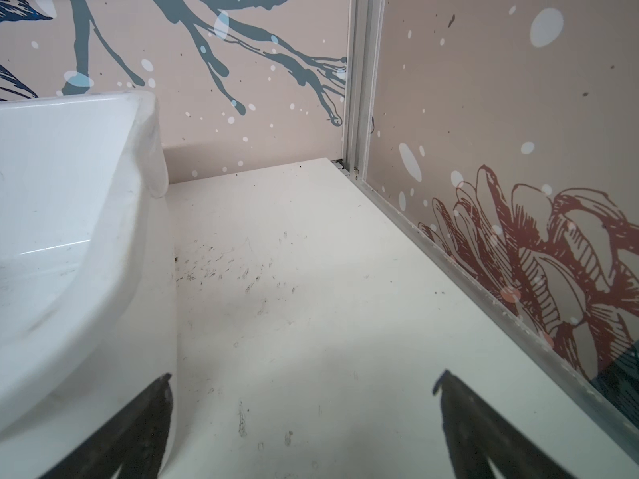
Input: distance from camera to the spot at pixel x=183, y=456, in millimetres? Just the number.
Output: 163
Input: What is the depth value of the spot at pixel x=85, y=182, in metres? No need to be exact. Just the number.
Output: 0.27
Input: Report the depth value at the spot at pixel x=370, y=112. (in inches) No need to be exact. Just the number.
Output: 18
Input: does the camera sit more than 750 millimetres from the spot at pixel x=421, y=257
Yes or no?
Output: No.
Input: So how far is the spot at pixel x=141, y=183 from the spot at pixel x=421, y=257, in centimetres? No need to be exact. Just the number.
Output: 27
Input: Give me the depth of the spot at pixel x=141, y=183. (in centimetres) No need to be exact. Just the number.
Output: 12
